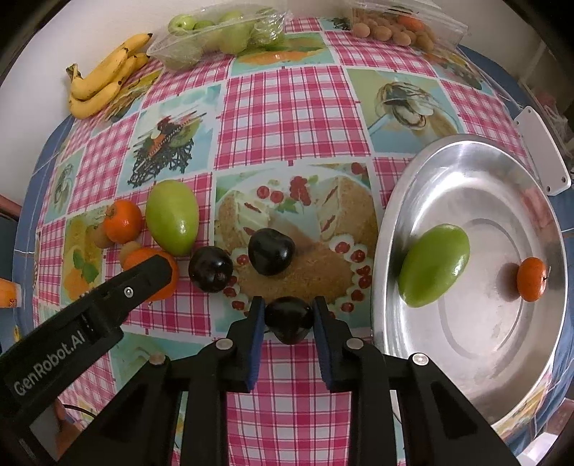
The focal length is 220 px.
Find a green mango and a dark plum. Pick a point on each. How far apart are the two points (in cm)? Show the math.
Green mango: pixel (435, 265), depth ≈ 10.0 cm
Dark plum: pixel (289, 318), depth ≈ 11.0 cm
Offset across the image ≈ 8.4 cm
Depth offset = 11.0 − 10.0 = 1.0 cm
Distance = √(offset across the image² + depth offset²) = √(8.4² + 1.0²) = 8.5 cm
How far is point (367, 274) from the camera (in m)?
0.133
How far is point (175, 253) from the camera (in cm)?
13.5
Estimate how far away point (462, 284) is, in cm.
12.0
